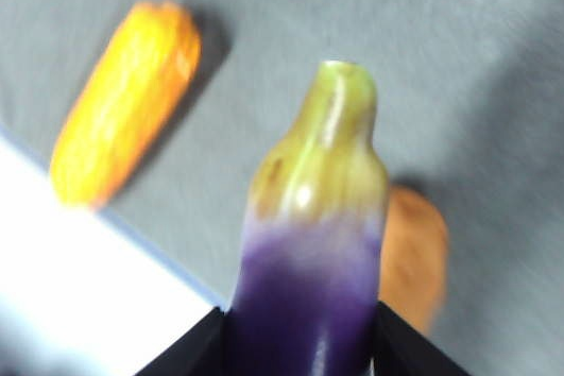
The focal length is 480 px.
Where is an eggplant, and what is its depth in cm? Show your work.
Location: (298, 329)
Edge pixels: (241, 258), (378, 270)
Apparent size = sqrt((378 - 241)**2 + (270 - 258)**2) = 138 px
Physical size ~ 3.1 cm
Distance = focal length * physical size / apparent size = 480 * 3.1 / 138 = 10.8 cm
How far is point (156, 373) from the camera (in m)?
0.09
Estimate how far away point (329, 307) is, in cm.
9.9
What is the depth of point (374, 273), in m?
0.11
